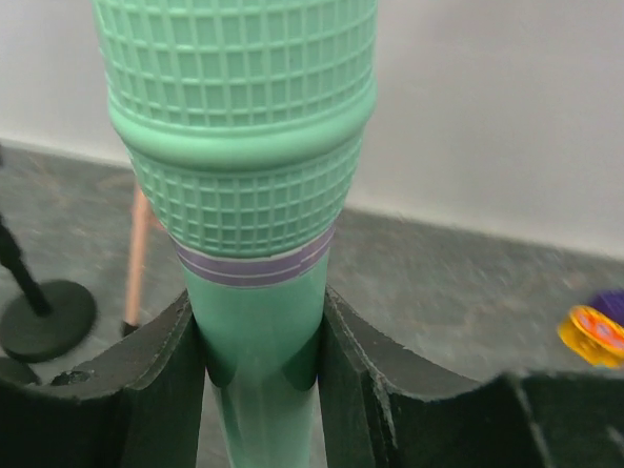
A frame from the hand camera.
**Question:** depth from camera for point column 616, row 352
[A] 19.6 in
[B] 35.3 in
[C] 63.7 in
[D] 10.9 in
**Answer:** A

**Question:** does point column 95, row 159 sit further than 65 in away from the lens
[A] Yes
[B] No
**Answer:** B

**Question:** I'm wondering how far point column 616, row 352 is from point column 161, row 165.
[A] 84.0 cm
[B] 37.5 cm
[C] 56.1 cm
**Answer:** C

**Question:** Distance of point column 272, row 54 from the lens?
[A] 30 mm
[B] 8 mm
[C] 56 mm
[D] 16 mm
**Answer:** C

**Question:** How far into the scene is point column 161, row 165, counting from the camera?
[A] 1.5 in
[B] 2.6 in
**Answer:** B

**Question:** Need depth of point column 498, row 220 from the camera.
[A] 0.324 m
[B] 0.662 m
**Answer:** B

